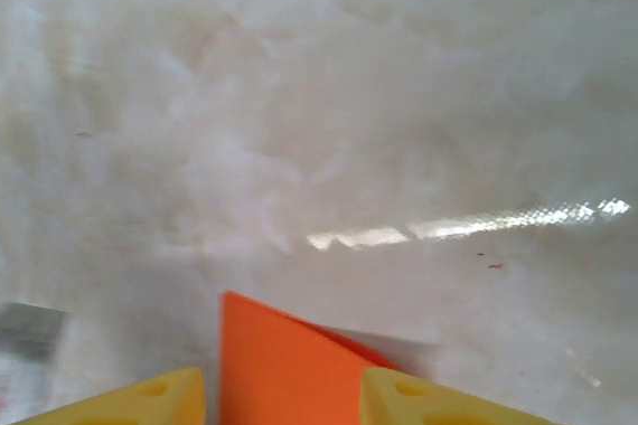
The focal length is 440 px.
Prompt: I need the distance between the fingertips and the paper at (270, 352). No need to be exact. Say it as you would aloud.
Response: Four inches.

